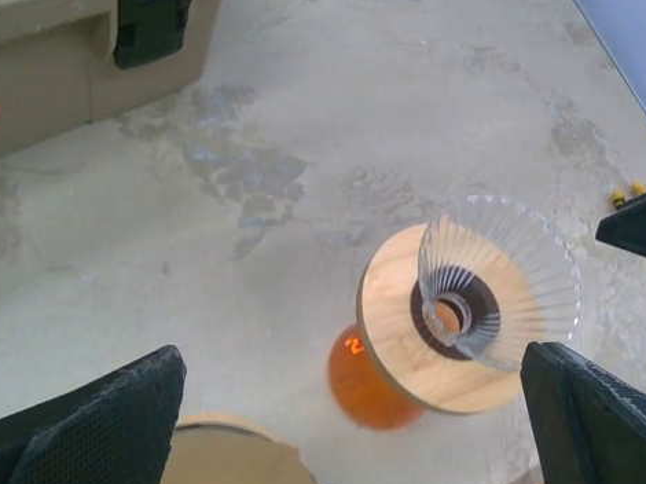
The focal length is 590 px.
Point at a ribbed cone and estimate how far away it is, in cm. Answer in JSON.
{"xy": [496, 264], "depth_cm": 36.0}
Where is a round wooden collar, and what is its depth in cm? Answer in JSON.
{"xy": [457, 387], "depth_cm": 33.6}
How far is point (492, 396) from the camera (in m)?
0.342
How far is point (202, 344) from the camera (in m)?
0.431
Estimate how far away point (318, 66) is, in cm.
58.7
